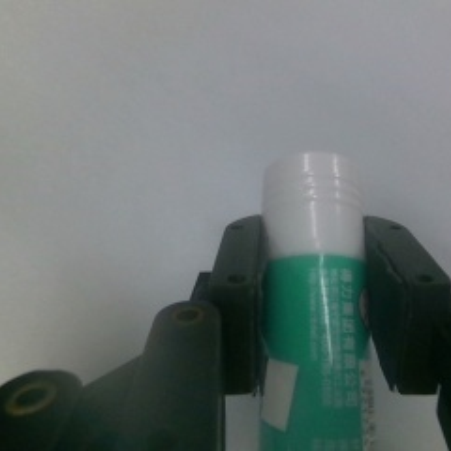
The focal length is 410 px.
Is the pixel column number of the white ribbed cap seen at (311, 188) lower than that of the image's centre column?
no
The white ribbed cap seen at (311, 188) would fall on which page of a book spread, left or right, if the image is printed mirrored?
left
